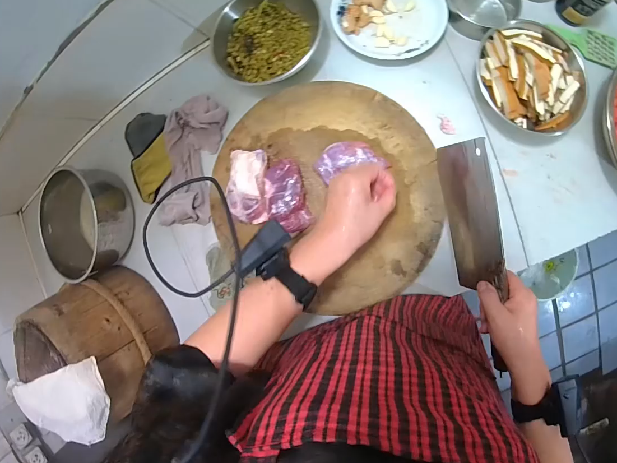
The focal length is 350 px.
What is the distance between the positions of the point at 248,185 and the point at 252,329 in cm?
23.5

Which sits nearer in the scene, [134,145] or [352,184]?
[352,184]

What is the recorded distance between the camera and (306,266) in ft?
1.224

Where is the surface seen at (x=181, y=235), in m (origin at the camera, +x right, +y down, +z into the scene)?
(-0.259, 0.006, 0.665)

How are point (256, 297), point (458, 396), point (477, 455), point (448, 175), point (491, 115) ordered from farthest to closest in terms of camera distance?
1. point (491, 115)
2. point (448, 175)
3. point (256, 297)
4. point (458, 396)
5. point (477, 455)

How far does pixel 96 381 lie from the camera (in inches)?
17.33

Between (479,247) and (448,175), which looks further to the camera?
(448,175)

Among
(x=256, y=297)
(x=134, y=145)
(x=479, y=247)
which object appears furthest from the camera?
(x=134, y=145)

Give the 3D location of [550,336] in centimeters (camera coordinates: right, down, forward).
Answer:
(109.3, 47.4, 123.6)

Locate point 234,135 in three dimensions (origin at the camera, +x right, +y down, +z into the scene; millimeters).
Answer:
(-123, -157, 542)

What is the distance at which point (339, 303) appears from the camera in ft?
1.751

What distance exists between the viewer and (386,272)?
1.675 ft

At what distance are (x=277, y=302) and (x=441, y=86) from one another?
0.425 meters

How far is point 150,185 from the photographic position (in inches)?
25.12

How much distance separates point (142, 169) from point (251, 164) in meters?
0.270

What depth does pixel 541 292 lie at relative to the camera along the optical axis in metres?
0.970

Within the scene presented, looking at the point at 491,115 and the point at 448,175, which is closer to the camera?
the point at 448,175

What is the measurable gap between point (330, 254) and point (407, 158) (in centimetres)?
20.2

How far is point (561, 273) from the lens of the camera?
0.934 m

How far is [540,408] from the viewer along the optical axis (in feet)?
0.932

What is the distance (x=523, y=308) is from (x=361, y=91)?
0.373 m

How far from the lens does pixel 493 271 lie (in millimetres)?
372

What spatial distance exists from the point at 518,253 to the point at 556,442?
0.328 m
